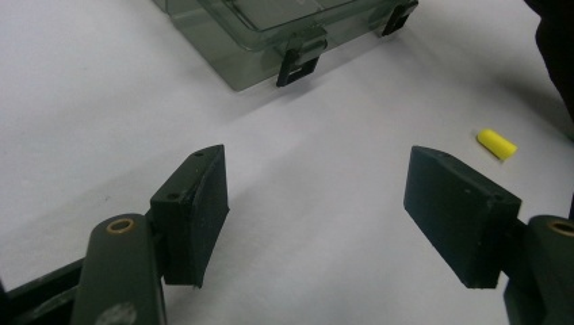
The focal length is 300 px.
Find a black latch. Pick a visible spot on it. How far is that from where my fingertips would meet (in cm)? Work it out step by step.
Where the fingertips would meet: at (313, 167), depth ≈ 11.2 cm
Black latch: at (307, 42), depth ≈ 14.9 cm
Forward = object depth − fingertip depth = 14.9 − 11.2 = 3.7 cm
Right of the fingertips ≈ 0.1 cm
Down from the fingertips ≈ -6.3 cm
Total distance = √(forward² + right² + down²) = √(3.7² + 0.1² + (-6.3)²) = 7.3 cm
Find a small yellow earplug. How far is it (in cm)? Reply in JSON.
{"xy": [501, 146], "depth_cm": 20.4}
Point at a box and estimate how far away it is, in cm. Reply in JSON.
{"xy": [261, 38], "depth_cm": 12.8}
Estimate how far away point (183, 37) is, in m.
0.166
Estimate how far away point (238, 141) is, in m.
0.147
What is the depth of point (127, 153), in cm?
12.5
